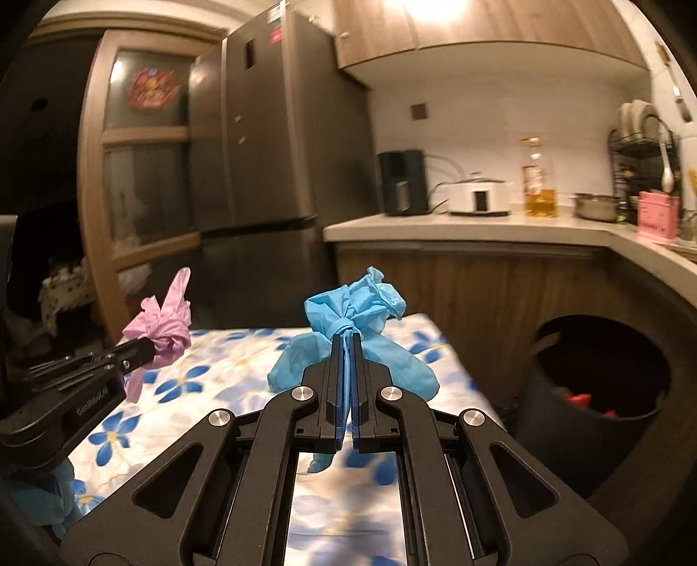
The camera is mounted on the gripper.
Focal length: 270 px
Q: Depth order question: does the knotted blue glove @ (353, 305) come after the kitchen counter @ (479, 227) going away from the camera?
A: no
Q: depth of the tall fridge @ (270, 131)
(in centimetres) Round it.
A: 81 centimetres
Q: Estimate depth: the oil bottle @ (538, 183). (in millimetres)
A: 813 millimetres
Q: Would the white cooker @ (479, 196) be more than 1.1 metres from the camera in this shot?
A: no
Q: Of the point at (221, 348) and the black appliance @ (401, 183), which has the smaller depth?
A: the point at (221, 348)
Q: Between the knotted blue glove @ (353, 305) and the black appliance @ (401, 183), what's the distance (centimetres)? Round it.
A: 102 centimetres
